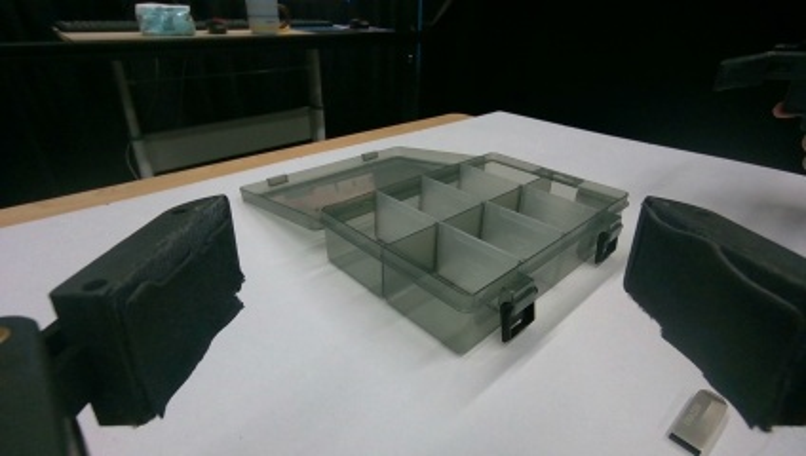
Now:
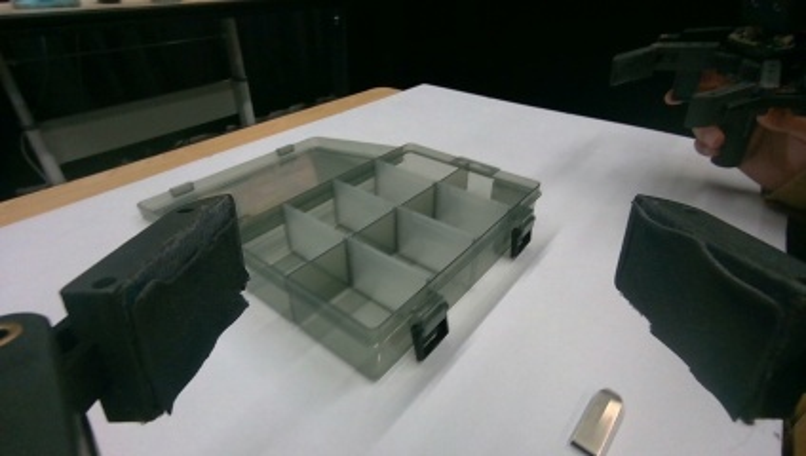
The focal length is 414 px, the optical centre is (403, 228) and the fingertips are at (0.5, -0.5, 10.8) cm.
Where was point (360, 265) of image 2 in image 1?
[449, 247]
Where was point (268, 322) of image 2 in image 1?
[356, 294]
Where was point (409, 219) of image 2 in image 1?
[496, 213]
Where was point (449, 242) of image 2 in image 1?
[537, 235]
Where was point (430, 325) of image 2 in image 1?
[520, 305]
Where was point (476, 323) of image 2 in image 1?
[561, 316]
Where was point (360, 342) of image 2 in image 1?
[455, 310]
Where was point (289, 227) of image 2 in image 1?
[379, 213]
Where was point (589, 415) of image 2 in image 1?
[688, 412]
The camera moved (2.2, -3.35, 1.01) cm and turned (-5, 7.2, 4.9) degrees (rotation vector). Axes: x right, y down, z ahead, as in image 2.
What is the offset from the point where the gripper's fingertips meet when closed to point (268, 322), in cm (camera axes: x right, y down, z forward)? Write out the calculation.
Match in image 1: (356, 294)
Lens distortion: small
With the camera's turn undone = (356, 294) rotated by (5, -7.2, -4.9) degrees = (307, 264)
Disparity in y = 264 − 322 = -58 px
Pixels from centre = 264 − 228 = 36 px
Depth = (focal length × move down − pixels from centre × move ahead) / disparity = (414 × (-3.35) − 36 × 1.01) / (-58) = (-1386.9 − 36.36) / (-58) = -1423.26 / (-58) = 24.5 cm
Right of the camera = (x − centre x) × depth / focal length = (268 − 403) × 24.5 / 414 = -8.0 cm
Down from the camera = (y − centre y) × depth / focal length = (322 − 228) × 24.5 / 414 = 5.6 cm
From the fingertips = (right, down, depth) − fingertips = (-8.0, 5.6, 24.5) − (0.5, -0.5, 10.8) = (-8.5, 6.1, 13.7) cm
Between the fingers? no
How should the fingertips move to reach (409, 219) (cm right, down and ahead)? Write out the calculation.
Match in image 1: (496, 213)
Lens distortion: small
With the camera's turn undone = (496, 213) rotated by (5, -7.2, -4.9) degrees = (440, 172)
Disparity in y = 172 − 219 = -47 px
Pixels from centre = 172 − 228 = -56 px
Depth = (focal length × move down − pixels from centre × move ahead) / disparity = (414 × (-3.35) − (-56) × 1.01) / (-47) = (-1386.9 − (-56.56)) / (-47) = -1330.34 / (-47) = 28.3 cm
Right of the camera = (x − centre x) × depth / focal length = (409 − 403) × 28.3 / 414 = 0.4 cm
Down from the camera = (y − centre y) × depth / focal length = (219 − 228) × 28.3 / 414 = -0.6 cm
From the fingertips = (right, down, depth) − fingertips = (0.4, -0.6, 28.3) − (0.5, -0.5, 10.8) = (-0.1, -0.1, 17.5) cm
Between the fingers? no
